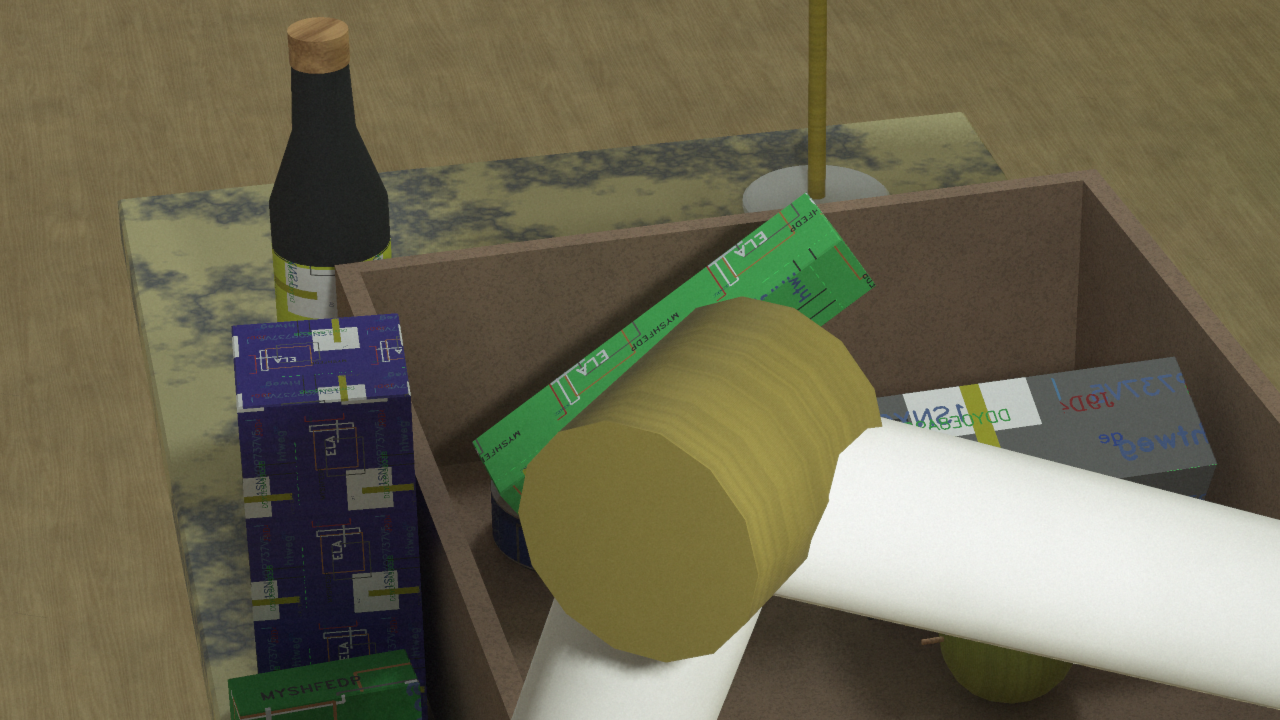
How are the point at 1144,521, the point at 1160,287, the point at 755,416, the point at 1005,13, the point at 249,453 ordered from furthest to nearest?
the point at 1005,13
the point at 1160,287
the point at 249,453
the point at 1144,521
the point at 755,416

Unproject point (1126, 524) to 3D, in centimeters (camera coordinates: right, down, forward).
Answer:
(14.9, 5.1, 114.4)

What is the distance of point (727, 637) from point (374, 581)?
57.6 cm

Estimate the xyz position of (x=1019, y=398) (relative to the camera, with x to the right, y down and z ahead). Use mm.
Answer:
(178, 18, 1747)

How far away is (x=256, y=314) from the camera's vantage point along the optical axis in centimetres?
206.2

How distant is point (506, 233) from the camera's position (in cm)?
214.4

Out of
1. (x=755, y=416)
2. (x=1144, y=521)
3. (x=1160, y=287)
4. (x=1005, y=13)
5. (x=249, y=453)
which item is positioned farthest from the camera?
(x=1005, y=13)

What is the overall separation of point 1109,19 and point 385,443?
9.071 feet

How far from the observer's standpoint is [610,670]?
1113mm

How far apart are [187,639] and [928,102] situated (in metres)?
1.261

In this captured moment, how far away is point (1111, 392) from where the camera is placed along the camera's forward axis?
1.754 metres

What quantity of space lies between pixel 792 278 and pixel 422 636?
25.5 cm

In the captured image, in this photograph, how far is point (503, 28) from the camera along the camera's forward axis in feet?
13.958

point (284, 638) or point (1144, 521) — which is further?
point (284, 638)

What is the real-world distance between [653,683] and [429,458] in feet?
1.906

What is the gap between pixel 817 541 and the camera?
1089mm

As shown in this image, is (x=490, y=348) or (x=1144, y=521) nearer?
(x=1144, y=521)

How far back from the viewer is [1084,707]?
1.707 meters

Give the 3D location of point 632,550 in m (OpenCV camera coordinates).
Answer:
(-0.002, 0.055, 1.071)

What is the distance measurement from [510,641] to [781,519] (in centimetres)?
71.3

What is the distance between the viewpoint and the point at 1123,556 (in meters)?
1.140

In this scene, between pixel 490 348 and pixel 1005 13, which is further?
pixel 1005 13

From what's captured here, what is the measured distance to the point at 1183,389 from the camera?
175.9cm
